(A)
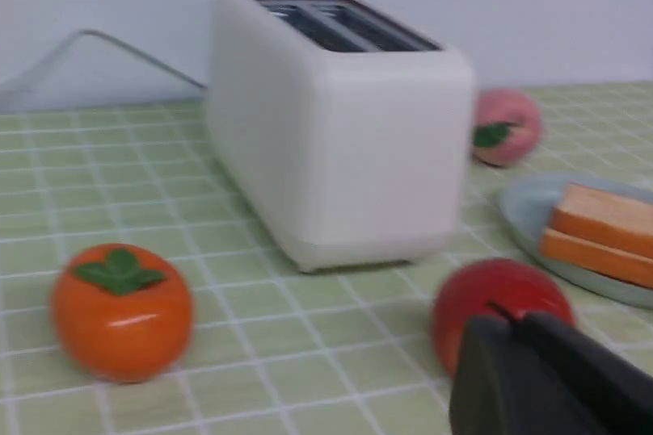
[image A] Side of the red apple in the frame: right.
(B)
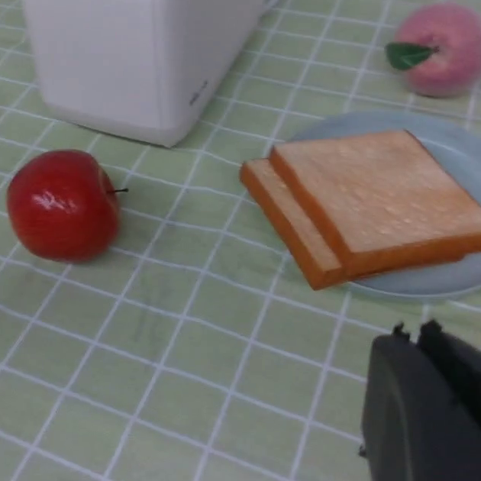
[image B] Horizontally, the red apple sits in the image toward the left.
